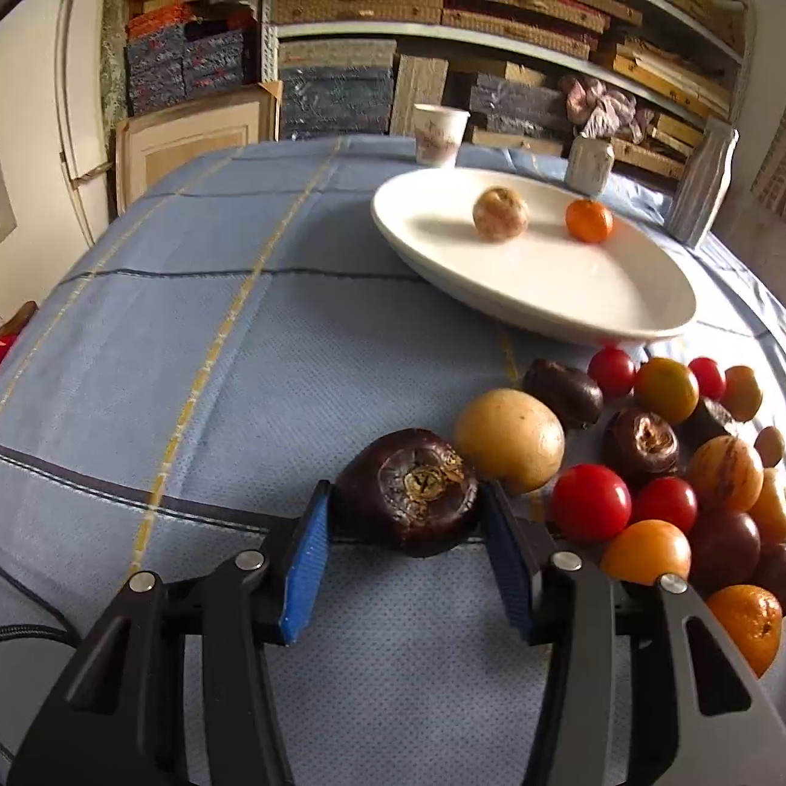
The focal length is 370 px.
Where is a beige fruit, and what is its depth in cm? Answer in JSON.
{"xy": [500, 213], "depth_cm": 24.4}
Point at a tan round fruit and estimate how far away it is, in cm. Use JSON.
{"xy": [509, 439], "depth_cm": 12.8}
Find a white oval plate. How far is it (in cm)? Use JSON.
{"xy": [534, 285], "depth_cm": 23.2}
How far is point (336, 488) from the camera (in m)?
0.114
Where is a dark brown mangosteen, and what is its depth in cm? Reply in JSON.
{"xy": [410, 490], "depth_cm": 10.9}
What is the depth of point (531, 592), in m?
0.069
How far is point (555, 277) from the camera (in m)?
0.246
